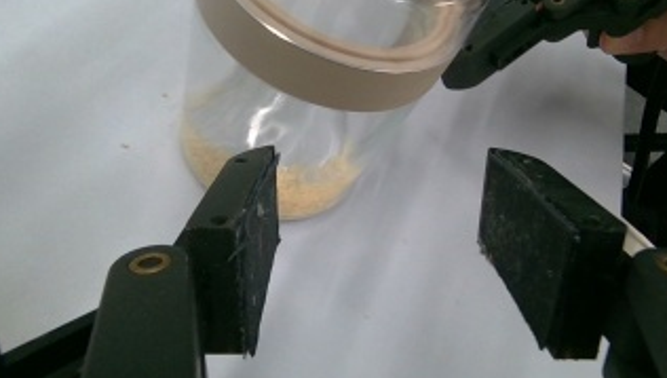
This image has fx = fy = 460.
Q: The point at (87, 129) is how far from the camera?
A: 178mm
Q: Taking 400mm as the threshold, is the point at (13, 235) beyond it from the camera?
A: Nope
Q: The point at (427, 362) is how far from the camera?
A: 180mm
